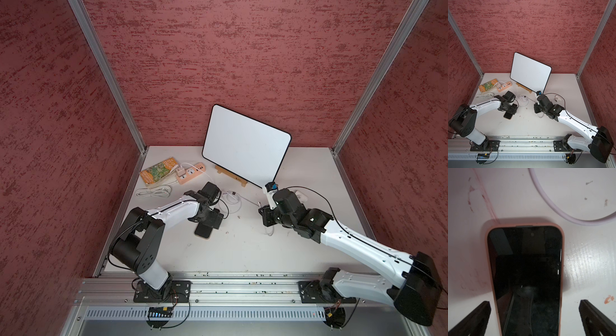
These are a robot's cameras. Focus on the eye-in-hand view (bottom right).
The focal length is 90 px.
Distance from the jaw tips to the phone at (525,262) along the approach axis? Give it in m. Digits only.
0.019
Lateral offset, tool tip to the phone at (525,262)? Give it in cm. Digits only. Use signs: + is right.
-1.0
